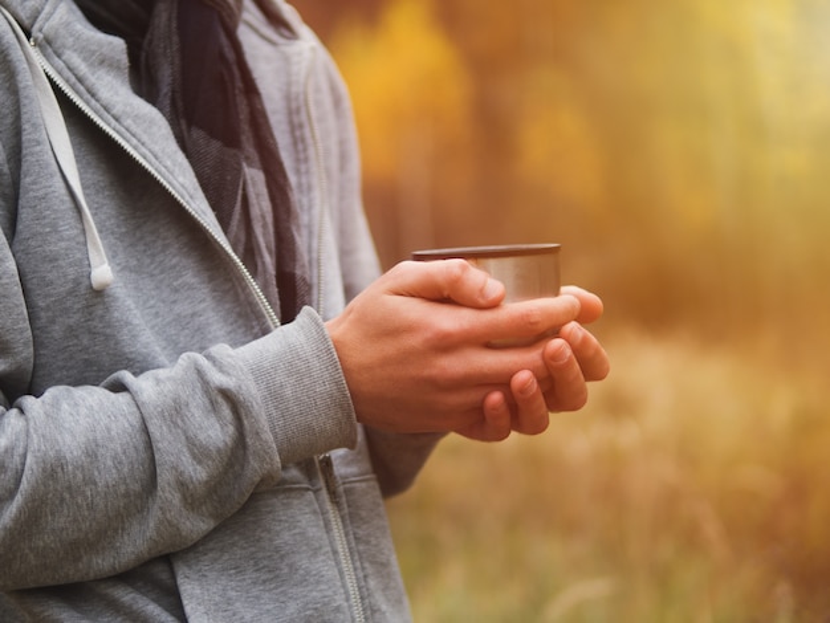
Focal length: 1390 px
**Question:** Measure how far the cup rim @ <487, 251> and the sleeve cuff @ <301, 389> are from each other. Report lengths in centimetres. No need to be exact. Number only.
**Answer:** 15

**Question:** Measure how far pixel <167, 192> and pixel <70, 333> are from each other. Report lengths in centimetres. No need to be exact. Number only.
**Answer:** 12

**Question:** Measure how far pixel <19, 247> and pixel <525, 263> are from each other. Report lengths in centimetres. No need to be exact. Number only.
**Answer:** 33

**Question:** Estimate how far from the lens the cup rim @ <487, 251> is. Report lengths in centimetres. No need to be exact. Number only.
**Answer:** 91

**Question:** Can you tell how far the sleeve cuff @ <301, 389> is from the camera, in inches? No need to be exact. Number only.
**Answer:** 35

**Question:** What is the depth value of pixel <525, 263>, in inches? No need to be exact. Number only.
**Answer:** 36

